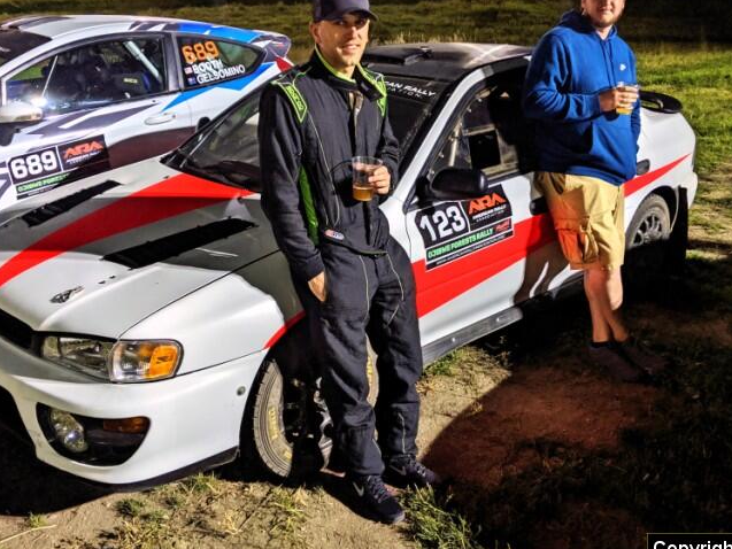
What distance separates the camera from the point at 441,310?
3.36 meters

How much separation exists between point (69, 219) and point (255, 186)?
810mm

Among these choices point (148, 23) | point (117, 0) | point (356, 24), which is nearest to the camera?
point (356, 24)

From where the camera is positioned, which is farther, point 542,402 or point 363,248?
point 542,402

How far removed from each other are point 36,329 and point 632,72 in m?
2.81

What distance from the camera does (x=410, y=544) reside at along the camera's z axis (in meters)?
2.81

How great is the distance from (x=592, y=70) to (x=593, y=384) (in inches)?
60.9

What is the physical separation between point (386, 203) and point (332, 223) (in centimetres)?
56

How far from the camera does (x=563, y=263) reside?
388 cm

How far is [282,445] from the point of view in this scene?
2.99 meters

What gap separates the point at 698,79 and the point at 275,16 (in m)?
25.7

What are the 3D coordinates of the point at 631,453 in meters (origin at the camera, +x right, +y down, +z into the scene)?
(1.14, 0.77, 3.27)

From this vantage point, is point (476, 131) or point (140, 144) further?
point (140, 144)

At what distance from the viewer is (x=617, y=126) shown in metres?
3.45

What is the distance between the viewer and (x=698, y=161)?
311 inches

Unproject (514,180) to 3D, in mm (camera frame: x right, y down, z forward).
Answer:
(692, -437, 3530)

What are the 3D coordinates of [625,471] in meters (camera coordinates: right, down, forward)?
(1.07, 0.81, 3.14)

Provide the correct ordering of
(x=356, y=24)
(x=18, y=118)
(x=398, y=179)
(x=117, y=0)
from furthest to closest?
(x=117, y=0), (x=18, y=118), (x=398, y=179), (x=356, y=24)

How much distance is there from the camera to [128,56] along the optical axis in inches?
208

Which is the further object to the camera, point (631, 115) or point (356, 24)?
point (631, 115)

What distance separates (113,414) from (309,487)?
93cm

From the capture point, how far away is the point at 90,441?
8.51 feet

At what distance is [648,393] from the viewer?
374 cm
